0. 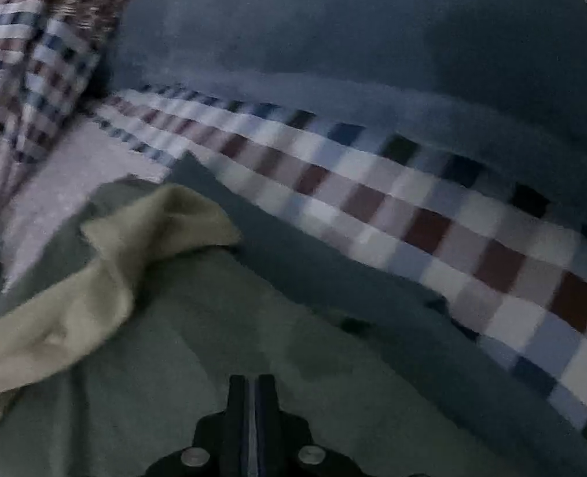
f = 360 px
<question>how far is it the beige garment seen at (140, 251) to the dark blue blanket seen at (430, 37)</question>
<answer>183 millimetres</answer>
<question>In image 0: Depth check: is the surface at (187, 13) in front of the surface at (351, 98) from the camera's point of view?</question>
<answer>no</answer>
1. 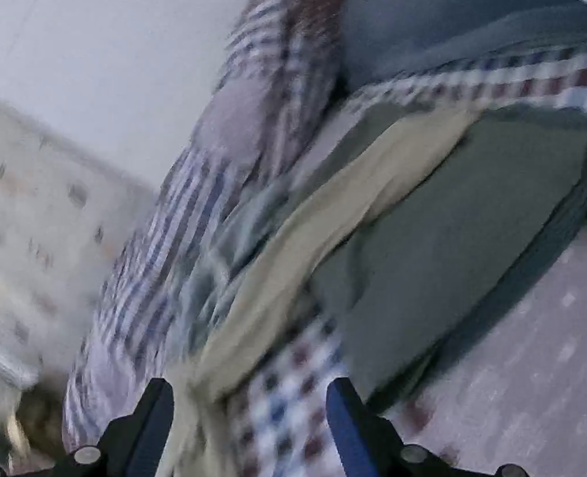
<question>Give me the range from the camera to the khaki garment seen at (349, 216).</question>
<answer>350 millimetres</answer>
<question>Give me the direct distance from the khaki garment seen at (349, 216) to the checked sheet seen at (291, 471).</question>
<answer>241 millimetres</answer>
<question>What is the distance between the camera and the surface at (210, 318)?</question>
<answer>633 millimetres</answer>
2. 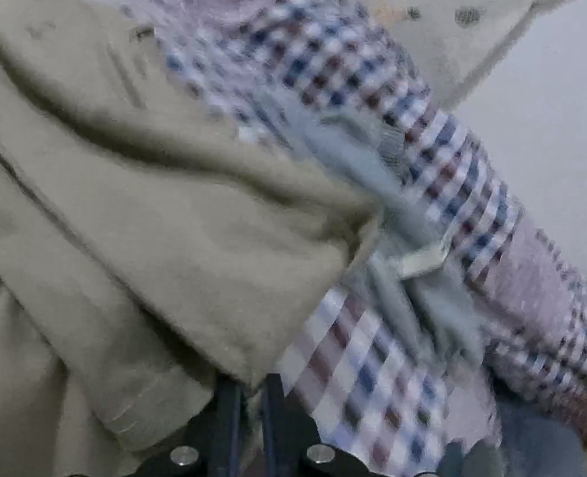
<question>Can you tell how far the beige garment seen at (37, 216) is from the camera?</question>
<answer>121 millimetres</answer>
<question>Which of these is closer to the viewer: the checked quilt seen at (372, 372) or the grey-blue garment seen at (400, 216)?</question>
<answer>the checked quilt</answer>
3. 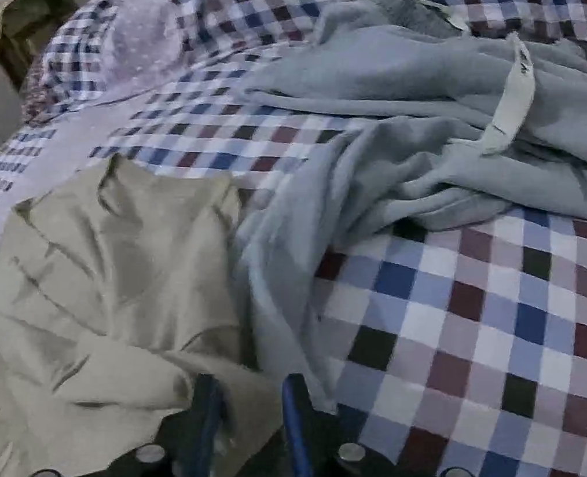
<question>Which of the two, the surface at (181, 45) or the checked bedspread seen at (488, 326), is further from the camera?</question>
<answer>the surface at (181, 45)</answer>
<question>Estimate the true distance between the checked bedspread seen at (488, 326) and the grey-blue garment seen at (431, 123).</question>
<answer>167 millimetres</answer>
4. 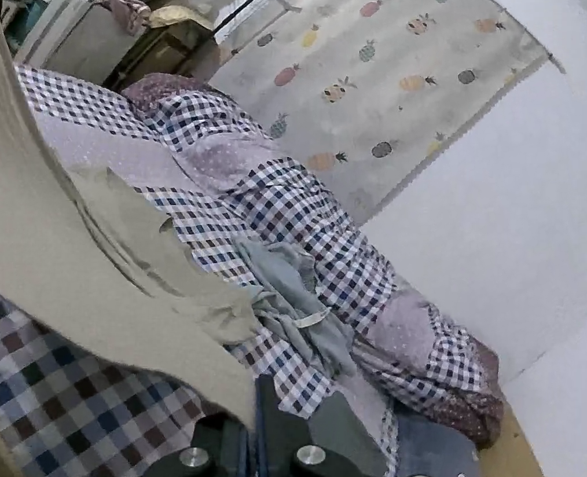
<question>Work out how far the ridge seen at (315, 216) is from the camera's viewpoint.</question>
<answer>1228 millimetres</answer>
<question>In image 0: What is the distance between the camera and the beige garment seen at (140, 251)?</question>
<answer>170 millimetres</answer>
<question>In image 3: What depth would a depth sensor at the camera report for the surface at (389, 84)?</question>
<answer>312 millimetres</answer>
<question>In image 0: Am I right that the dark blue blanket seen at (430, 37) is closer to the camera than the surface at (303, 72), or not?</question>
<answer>yes</answer>
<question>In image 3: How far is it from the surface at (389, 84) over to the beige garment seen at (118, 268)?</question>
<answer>296 millimetres</answer>
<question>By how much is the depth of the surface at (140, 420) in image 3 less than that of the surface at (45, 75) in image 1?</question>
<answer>924 millimetres</answer>
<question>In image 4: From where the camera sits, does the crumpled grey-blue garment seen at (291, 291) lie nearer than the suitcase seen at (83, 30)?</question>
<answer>yes</answer>
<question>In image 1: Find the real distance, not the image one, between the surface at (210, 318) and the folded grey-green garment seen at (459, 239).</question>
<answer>509 millimetres</answer>
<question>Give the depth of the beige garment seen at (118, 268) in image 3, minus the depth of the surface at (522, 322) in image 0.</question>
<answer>127 millimetres</answer>
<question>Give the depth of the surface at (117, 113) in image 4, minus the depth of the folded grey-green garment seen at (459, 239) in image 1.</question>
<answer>822 millimetres</answer>
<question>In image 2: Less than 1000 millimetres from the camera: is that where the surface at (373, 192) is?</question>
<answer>yes</answer>
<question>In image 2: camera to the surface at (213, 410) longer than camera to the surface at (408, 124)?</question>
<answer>no</answer>
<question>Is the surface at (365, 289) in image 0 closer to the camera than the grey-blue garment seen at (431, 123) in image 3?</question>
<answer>yes</answer>
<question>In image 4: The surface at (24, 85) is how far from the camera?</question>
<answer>662 millimetres</answer>
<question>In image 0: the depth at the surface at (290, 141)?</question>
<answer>279 millimetres</answer>
